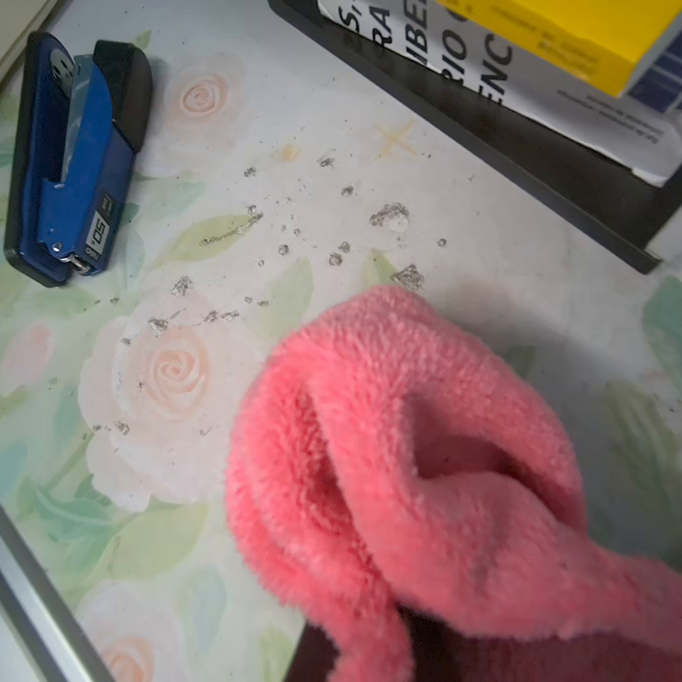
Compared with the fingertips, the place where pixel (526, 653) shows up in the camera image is lower.
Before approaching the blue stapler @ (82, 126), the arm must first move 6 inches to the left and 4 inches up.
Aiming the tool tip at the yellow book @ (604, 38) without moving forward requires 3 inches to the right and 4 inches up.
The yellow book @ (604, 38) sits 4 inches from the camera.
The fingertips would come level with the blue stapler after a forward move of 7 inches.
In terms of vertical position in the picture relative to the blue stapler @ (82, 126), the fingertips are further down.
